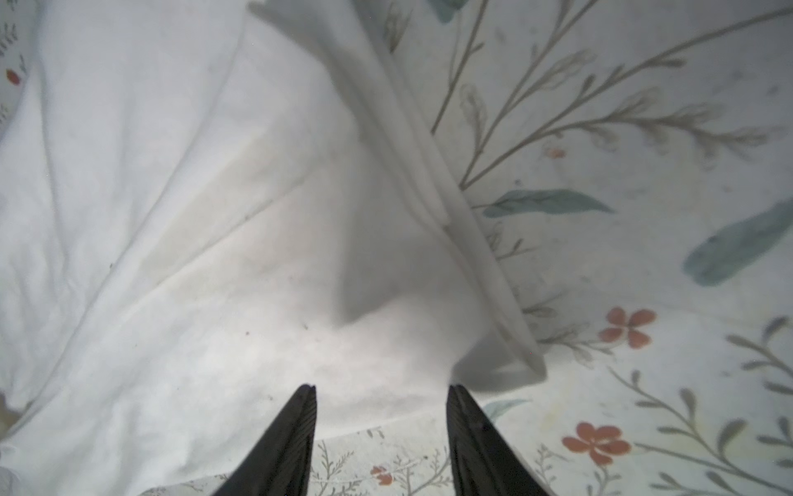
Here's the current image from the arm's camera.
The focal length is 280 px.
The cloth at (240, 236) closer than 0.03 meters to the fingertips?
Options: No | Yes
No
From the tips of the fingers, how far is it to the floral worktop covering at (609, 114)?
Options: 0.15 meters | 0.11 meters
0.11 meters
